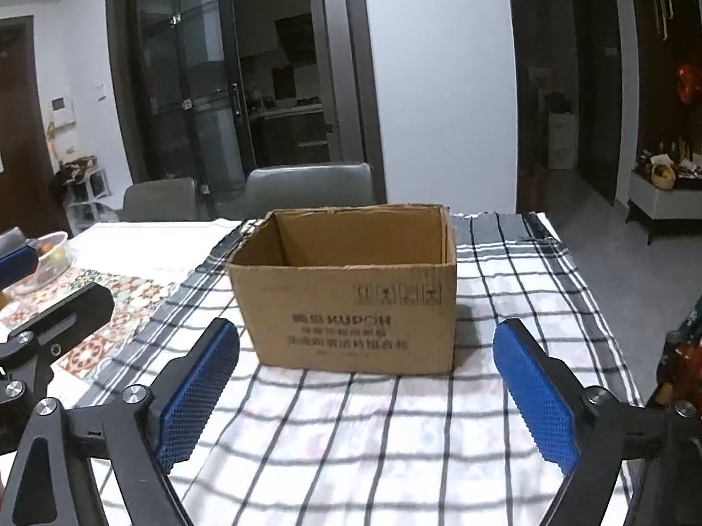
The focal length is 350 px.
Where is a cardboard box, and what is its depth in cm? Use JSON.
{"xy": [333, 290], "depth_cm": 32.9}
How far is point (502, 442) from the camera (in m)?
0.270
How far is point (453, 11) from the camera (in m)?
1.210
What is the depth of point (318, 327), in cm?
35.6
